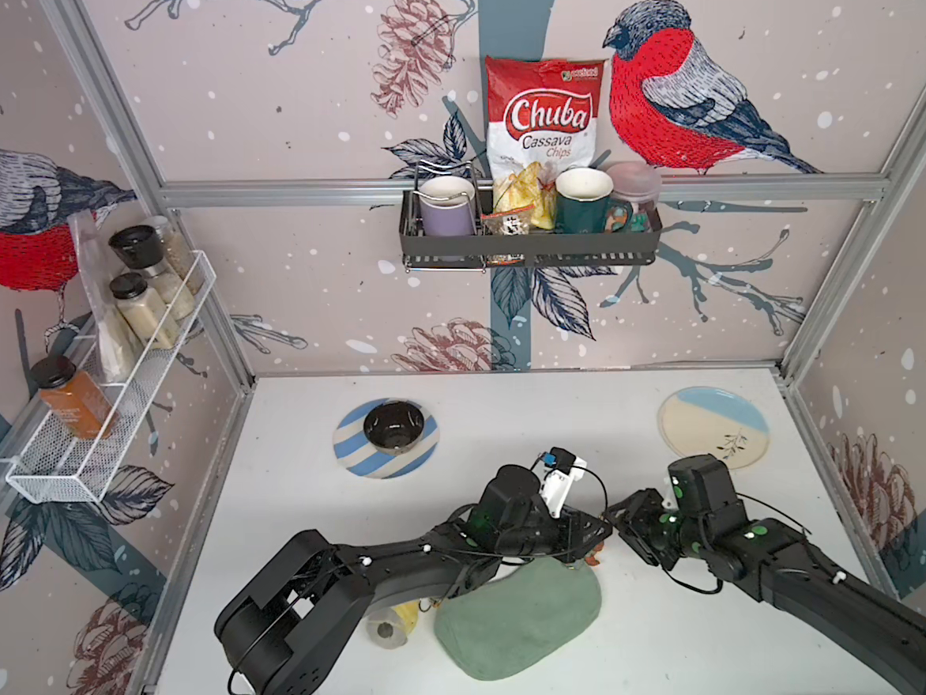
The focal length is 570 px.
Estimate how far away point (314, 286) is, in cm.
111.6
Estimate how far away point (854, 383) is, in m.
1.08
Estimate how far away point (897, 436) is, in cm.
97.0
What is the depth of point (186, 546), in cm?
103.6
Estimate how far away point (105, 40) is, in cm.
79.5
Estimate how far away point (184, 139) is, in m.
0.90
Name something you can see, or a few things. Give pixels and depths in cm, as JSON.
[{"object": "dark ceramic bowl", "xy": [393, 425], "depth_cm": 109.2}, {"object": "red Chuba chips bag", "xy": [539, 110], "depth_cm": 79.1}, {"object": "clear plastic bag", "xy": [93, 225], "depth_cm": 83.5}, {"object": "yellow snack packet", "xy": [528, 187], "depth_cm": 84.8}, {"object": "green mug", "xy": [585, 198], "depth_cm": 80.7}, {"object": "tall black lid spice jar", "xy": [142, 249], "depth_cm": 79.4}]
